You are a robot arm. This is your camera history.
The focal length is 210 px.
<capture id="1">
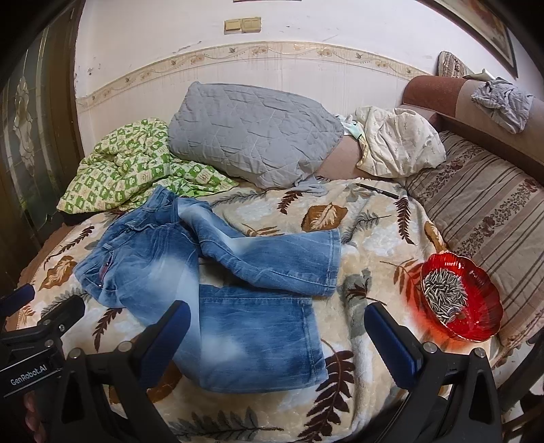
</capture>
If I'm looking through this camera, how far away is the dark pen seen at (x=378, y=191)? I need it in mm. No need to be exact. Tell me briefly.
Close to 620 mm.

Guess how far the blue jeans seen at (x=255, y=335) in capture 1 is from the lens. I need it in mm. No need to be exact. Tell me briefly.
255 mm.

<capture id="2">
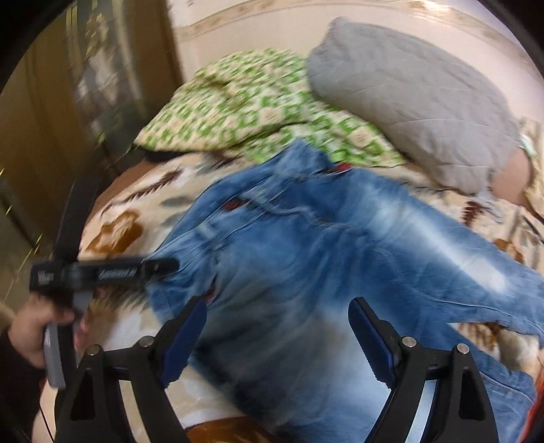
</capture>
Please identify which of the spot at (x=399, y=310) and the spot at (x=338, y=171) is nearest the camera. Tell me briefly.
It looks like the spot at (x=399, y=310) is nearer.

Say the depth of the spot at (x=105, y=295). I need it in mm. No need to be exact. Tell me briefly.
About 222 mm.

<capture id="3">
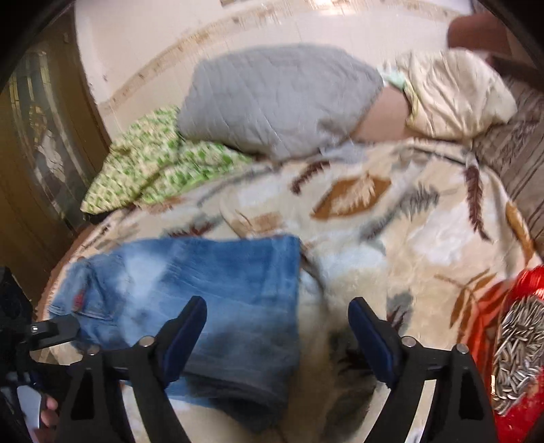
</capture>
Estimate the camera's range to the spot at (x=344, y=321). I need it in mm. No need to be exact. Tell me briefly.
Estimated at 138 mm.

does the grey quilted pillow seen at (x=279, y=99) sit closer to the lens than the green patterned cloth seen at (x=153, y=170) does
yes

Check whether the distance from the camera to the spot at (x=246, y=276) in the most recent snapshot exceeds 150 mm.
yes

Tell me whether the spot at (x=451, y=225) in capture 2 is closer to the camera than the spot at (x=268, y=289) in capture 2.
no

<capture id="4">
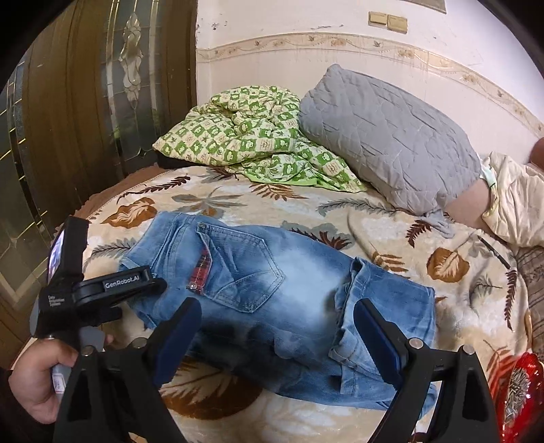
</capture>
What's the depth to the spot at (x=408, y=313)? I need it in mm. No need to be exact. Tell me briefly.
Maybe 216 mm.

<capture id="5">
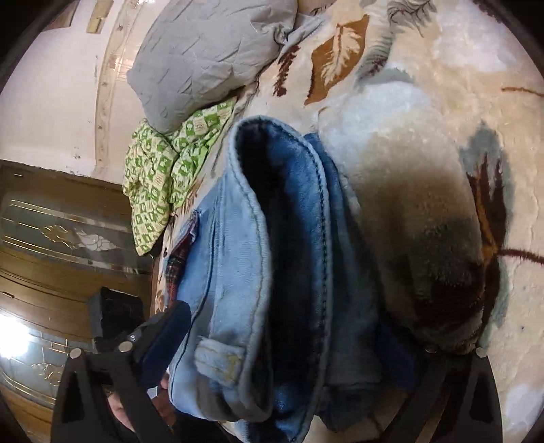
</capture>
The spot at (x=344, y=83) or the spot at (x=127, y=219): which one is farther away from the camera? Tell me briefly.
The spot at (x=127, y=219) is further away.

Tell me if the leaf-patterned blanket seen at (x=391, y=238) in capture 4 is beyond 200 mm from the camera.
yes

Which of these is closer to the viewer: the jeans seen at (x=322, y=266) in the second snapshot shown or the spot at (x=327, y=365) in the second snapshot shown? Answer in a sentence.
The spot at (x=327, y=365) in the second snapshot shown is closer to the camera.

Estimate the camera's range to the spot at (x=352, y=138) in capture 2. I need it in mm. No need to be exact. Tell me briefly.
Depth: 389 mm.

